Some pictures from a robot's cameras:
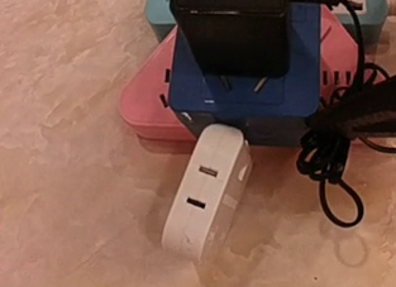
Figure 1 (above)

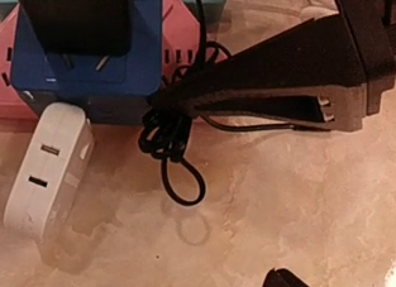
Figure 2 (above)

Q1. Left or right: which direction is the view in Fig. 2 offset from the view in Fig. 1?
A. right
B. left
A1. A

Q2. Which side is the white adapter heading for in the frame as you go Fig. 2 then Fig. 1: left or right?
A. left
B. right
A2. B

